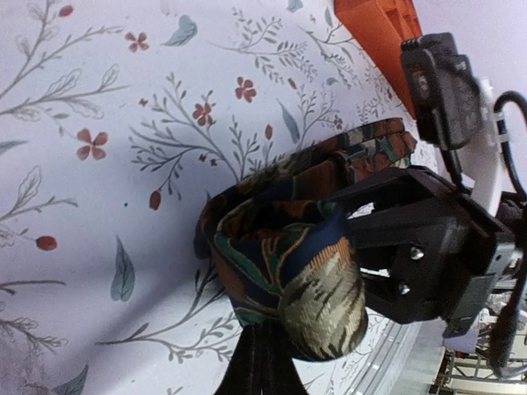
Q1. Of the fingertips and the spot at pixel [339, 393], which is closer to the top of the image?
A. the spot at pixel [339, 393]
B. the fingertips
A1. B

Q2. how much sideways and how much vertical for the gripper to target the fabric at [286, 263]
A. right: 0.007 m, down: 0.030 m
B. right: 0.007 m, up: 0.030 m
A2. B

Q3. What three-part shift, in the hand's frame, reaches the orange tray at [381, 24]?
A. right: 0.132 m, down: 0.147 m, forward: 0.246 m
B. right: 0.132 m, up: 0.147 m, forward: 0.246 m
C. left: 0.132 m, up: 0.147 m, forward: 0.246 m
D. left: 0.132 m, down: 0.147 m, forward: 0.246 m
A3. B

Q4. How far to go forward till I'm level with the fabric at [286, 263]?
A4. 0.006 m.

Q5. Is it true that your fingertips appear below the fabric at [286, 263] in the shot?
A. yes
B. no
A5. A

